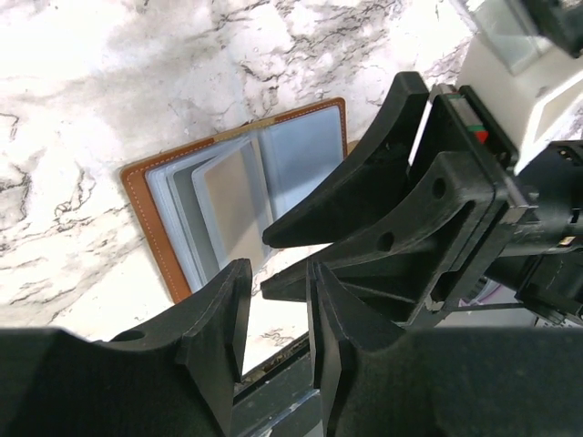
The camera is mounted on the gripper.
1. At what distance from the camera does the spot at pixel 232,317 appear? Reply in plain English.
10.0cm, roughly.
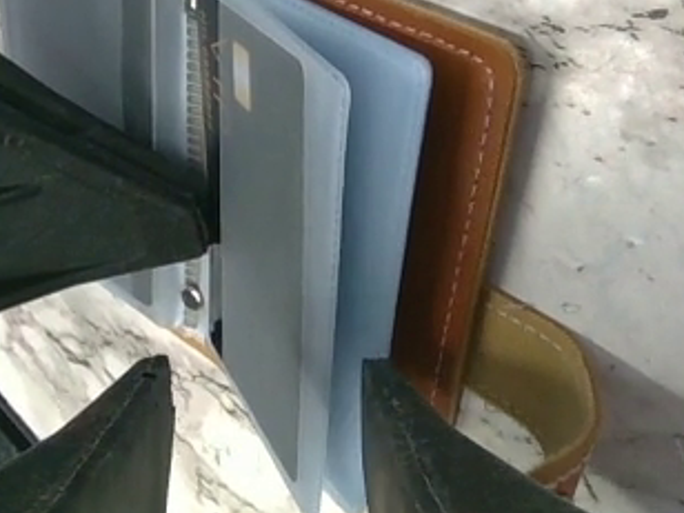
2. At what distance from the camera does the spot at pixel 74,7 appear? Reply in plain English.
18.8cm, roughly.
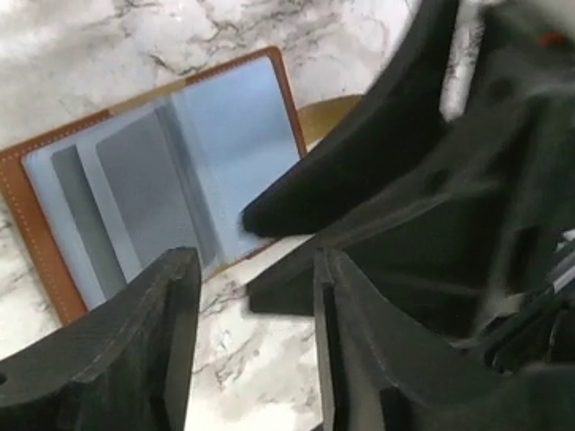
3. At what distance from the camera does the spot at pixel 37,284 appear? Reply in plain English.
28.0cm, roughly.
